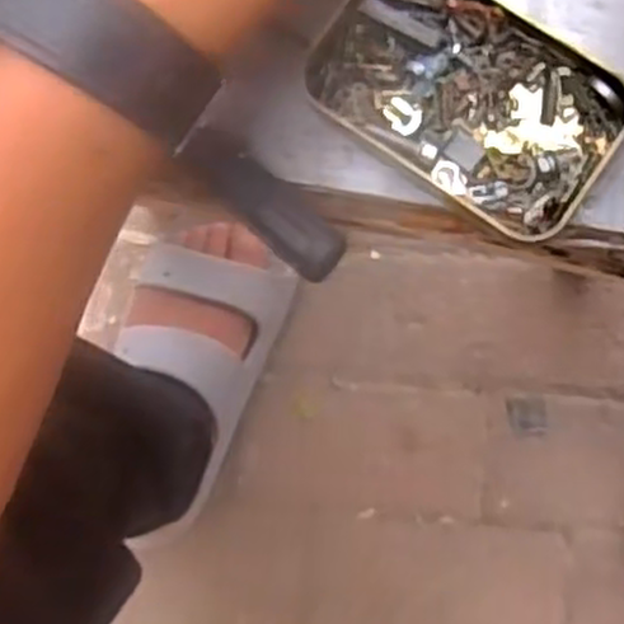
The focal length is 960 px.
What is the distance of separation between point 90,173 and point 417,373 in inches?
21.38

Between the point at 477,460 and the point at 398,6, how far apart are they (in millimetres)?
516

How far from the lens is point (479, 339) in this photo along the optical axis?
2.420 feet

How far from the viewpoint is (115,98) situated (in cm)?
22.2

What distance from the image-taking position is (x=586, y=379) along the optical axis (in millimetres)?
735

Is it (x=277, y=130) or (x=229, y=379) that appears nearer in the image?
(x=277, y=130)

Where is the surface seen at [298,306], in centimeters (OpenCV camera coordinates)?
(-1.0, -0.5, 76.4)

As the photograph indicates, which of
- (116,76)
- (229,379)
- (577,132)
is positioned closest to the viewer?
(116,76)

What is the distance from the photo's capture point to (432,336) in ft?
2.427

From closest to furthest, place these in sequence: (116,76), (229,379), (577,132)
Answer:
1. (116,76)
2. (577,132)
3. (229,379)

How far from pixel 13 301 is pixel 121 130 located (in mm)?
45

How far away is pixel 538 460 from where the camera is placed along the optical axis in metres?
0.740

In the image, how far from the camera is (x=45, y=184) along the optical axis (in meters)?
0.215

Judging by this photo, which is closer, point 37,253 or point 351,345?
point 37,253

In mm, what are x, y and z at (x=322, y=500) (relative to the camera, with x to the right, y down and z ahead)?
(10, 143, 767)

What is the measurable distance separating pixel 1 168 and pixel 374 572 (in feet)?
1.989

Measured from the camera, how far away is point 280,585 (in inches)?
30.43

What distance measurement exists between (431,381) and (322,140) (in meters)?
0.460

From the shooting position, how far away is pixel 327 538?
2.510 ft

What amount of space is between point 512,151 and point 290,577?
54.7 cm

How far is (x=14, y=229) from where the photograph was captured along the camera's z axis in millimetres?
216

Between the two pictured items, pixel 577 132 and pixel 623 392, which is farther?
pixel 623 392

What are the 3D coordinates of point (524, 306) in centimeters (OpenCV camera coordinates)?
(16.3, -0.4, 73.2)
